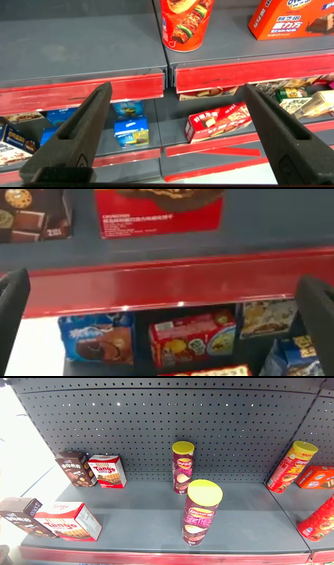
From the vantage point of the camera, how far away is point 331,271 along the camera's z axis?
276 millimetres

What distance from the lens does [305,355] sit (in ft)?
1.618

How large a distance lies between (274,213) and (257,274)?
59 mm

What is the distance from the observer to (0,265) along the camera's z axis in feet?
0.838

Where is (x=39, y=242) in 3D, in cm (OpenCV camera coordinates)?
(-10.4, -3.2, 27.2)

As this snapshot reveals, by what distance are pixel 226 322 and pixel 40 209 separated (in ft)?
1.361

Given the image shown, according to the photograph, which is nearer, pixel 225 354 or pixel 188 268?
pixel 188 268

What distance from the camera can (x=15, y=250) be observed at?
266 mm

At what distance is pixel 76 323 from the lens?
57.4 centimetres

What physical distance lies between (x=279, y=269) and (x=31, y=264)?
190mm

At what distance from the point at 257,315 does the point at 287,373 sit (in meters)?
0.145

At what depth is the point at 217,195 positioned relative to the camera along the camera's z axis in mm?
258

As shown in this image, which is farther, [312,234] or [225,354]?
[225,354]

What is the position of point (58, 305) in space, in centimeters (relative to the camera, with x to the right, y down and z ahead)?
(-8.8, 1.9, 26.8)

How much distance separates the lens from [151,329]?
1.936 ft

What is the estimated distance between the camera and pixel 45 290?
0.261 meters

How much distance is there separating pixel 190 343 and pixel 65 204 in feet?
1.294

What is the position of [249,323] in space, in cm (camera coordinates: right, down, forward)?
(14.8, 7.5, 63.3)

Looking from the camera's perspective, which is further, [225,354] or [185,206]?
[225,354]

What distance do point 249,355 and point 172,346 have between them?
157 millimetres

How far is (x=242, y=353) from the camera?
0.647m
